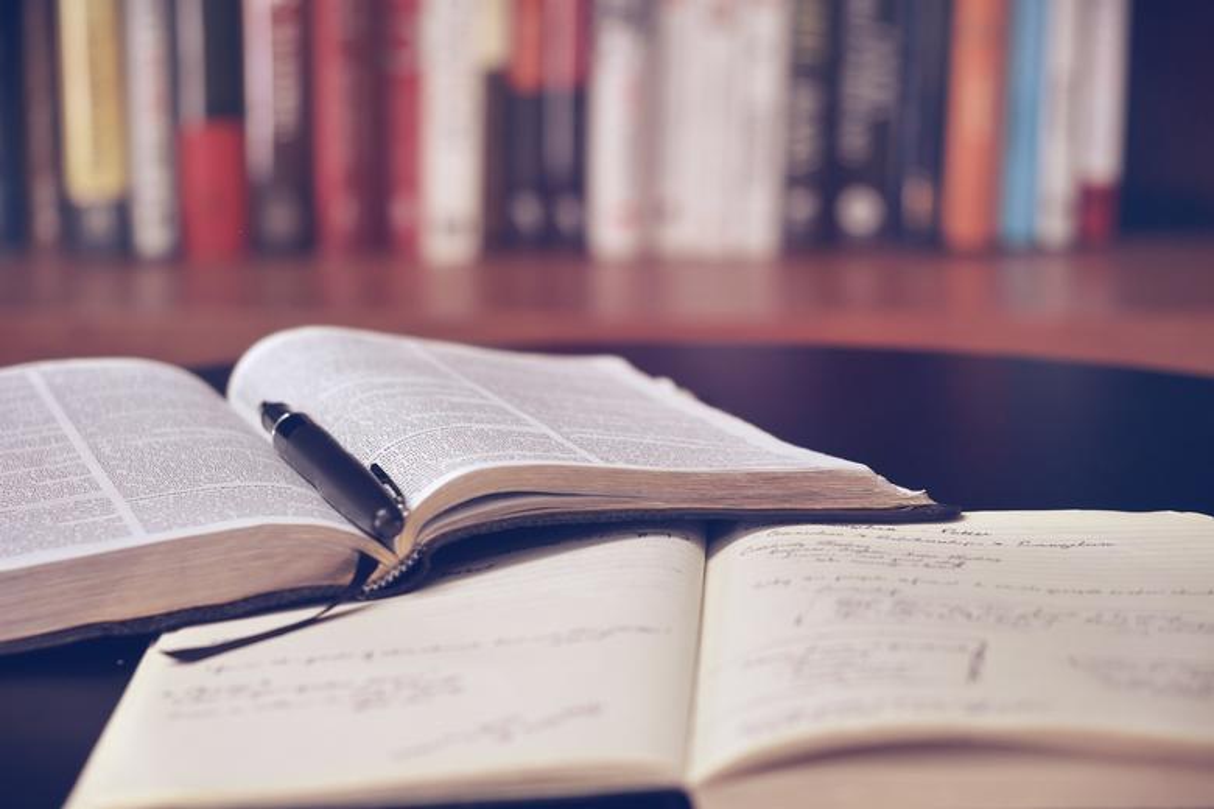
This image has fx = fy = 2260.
The black pen at (336, 473) — depth in m? Answer in a sentence. -> The black pen at (336, 473) is at a depth of 0.582 meters.
I'd like the distance from the camera to the book page at (431, 689). Use m. Answer in a sentence. -> Seen from the camera, the book page at (431, 689) lies at a depth of 0.493 meters.
How far off is the point at (617, 652) from whoever took this picture in m? Answer in a sentence. -> From the lens, the point at (617, 652) is about 0.506 meters away.
